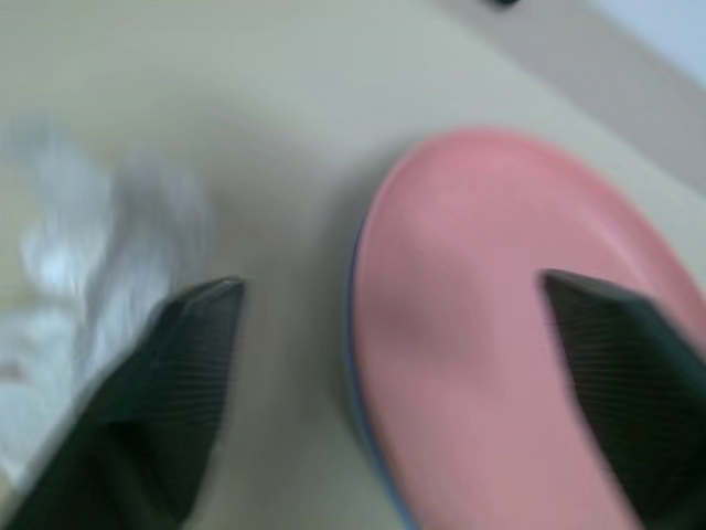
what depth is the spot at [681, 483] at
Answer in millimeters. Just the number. 61
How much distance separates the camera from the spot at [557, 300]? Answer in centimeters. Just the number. 9.4
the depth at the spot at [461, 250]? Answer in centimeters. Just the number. 19.4
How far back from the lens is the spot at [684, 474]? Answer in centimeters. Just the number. 6.0
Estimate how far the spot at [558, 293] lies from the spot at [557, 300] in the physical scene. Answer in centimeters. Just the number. 0.2
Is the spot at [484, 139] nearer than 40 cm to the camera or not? yes
